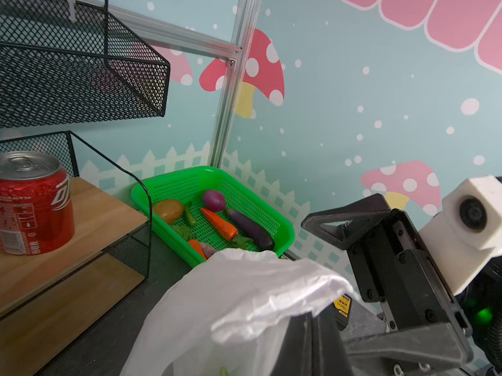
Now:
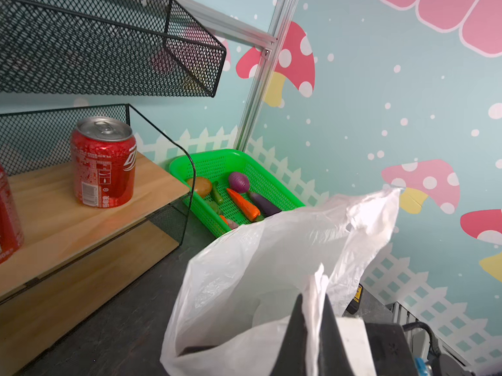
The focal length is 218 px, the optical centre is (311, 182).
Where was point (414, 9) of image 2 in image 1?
[377, 9]
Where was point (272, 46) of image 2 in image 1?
[237, 56]
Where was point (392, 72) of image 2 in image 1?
[360, 74]
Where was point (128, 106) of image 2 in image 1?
[69, 134]
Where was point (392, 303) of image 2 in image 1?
[383, 312]
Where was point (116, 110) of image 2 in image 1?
[57, 139]
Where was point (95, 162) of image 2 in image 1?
[10, 206]
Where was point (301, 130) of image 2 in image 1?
[275, 140]
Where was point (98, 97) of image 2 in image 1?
[32, 128]
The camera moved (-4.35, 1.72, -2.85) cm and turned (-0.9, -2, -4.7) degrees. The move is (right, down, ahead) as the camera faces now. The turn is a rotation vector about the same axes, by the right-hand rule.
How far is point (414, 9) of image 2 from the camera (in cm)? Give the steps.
Same point in image 1: (377, 9)
Lens distortion: small, but non-square pixels can throw off triangulation
Depth ~ 49.0 cm
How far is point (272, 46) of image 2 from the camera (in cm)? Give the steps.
Same point in image 1: (237, 56)
Lens distortion: small, but non-square pixels can throw off triangulation
Depth ~ 64.0 cm
